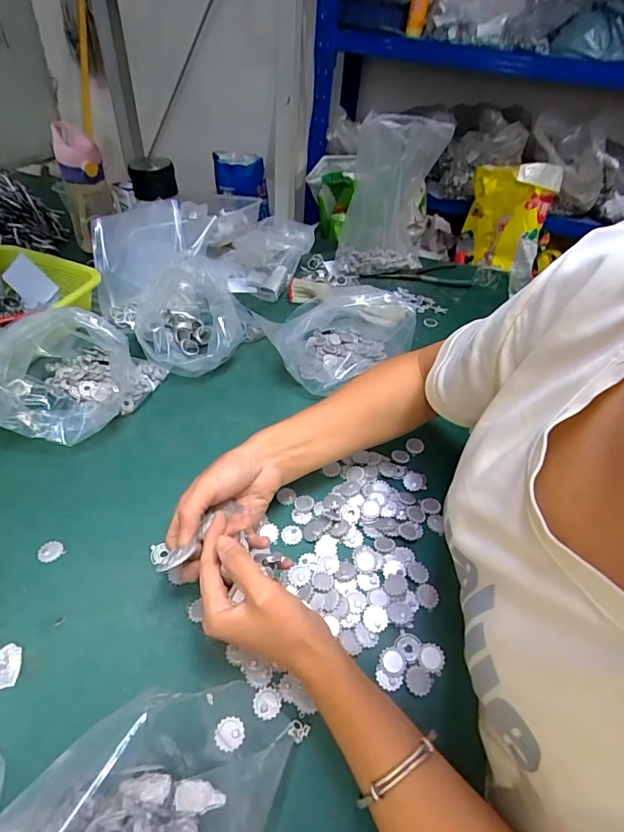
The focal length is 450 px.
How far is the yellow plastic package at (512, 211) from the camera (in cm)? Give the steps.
Edges: (508, 166), (508, 272)
Real span: about 36.4 cm
Span in the image = 272 - 166 = 106 px
Distance from the camera = focal length * real span / span in the image = 450 * 36.4 / 106 = 154.5 cm
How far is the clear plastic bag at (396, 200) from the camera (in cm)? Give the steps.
Edges: (407, 115), (378, 272)
Real span: about 27.9 cm
Span in the image = sqrt((407 - 378)^2 + (272 - 115)^2) = 160 px
Distance from the camera = focal length * real span / span in the image = 450 * 27.9 / 160 = 78.5 cm
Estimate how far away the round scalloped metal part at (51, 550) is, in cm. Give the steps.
Edges: (37, 552), (65, 552)
Real span: about 2.6 cm
Span in the image = 65 - 37 = 28 px
Distance from the camera = focal length * real span / span in the image = 450 * 2.6 / 28 = 41.8 cm
